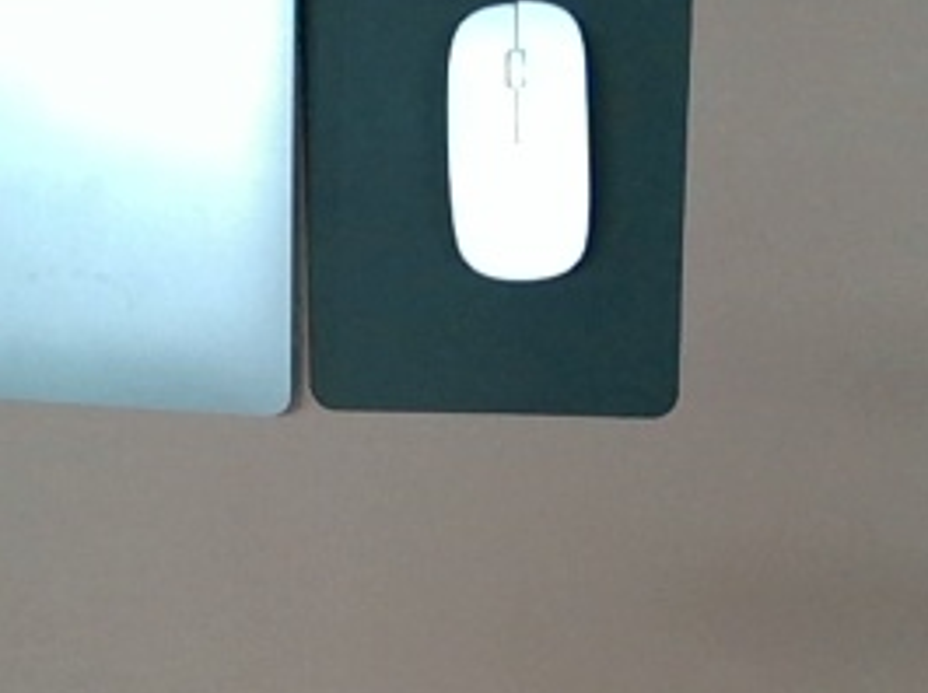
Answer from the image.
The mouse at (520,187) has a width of 57 millimeters.
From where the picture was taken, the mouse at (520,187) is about 571 millimeters away.
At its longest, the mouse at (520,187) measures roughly 115 millimeters.
